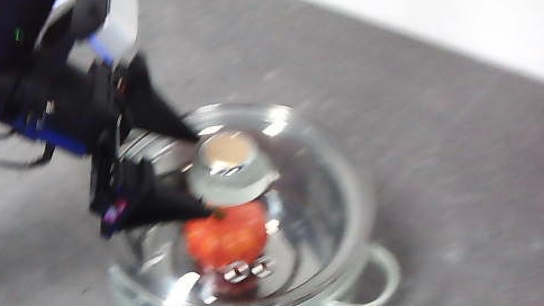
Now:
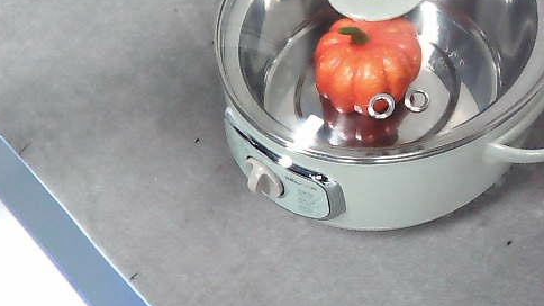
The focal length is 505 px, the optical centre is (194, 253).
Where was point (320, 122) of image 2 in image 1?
[193, 280]
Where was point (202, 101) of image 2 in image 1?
[90, 256]
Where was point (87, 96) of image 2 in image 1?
out of view
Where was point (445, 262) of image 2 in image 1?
out of view
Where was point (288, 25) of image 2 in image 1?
hidden
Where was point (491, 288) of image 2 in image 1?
out of view
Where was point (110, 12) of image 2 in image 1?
[3, 176]
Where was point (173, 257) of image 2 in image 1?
out of view
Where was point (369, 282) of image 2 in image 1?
out of view
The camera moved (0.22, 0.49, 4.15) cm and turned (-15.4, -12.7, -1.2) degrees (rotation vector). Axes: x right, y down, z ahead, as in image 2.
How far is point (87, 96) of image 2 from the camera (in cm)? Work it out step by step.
Match in image 1: out of view, so can't triangulate
Estimated depth ≈ 58.9 cm
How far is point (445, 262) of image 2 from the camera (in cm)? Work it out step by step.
Match in image 1: out of view, so can't triangulate
Estimated depth ≈ 42.0 cm
